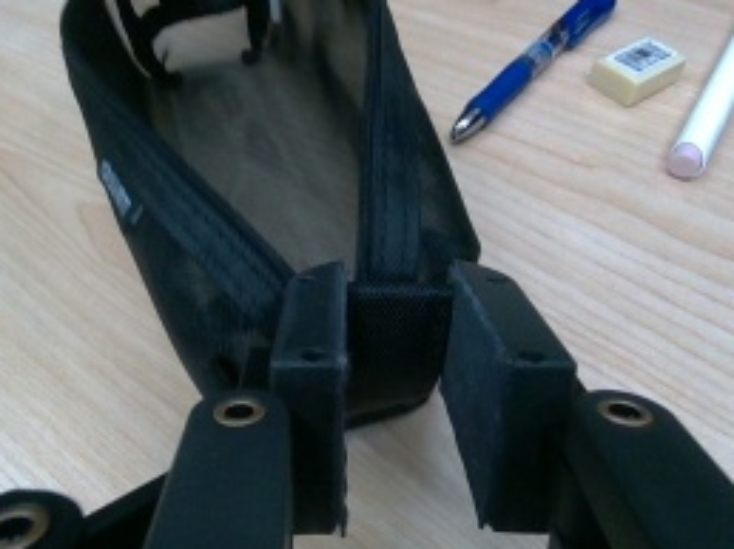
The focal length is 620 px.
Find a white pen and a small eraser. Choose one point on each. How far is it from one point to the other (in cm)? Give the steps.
White pen: pixel (709, 112), depth ≈ 23.6 cm
Small eraser: pixel (635, 69), depth ≈ 25.3 cm
Difference across the image ≈ 3.0 cm
Depth difference = 25.3 − 23.6 = 1.7 cm
Straight-line distance = √(difference across the image² + depth difference²) = √(3.0² + 1.7²) = 3.4 cm
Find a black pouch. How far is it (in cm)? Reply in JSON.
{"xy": [274, 169], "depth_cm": 23.8}
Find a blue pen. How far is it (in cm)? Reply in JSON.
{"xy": [590, 12], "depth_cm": 29.0}
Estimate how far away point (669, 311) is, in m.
0.19
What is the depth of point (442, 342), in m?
0.10
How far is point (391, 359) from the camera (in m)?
0.10
